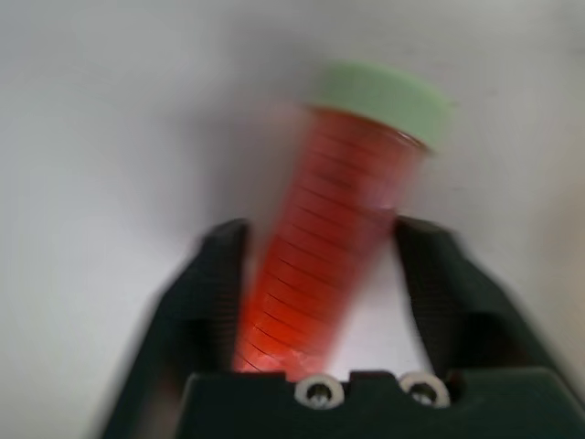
Prompt: Tell me the distance between the camera and the spot at (369, 143). Tell me briefly.
Response: Somewhere near 3.4 inches.

Prompt: Please report the distance between the lens and the red test tube at (337, 247). Tell me briefly.
Response: Roughly 3.7 inches.

Prompt: Which one is farther, camera-wise: the spot at (429, 366) or the spot at (572, 247)? Tell me briefly.
Response: The spot at (572, 247), by depth.

Prompt: From the camera's point of view, which is nearer: the spot at (202, 283) or the spot at (234, 85)? Tell me briefly.
Response: the spot at (202, 283)

Prompt: What's the camera depth reading for the spot at (448, 25)? Answer in a sentence.
Response: Its depth is about 3.8 inches.

Prompt: Depth of the spot at (286, 267) from the viewer? Tell me briefly.
Response: Approximately 3.9 inches.

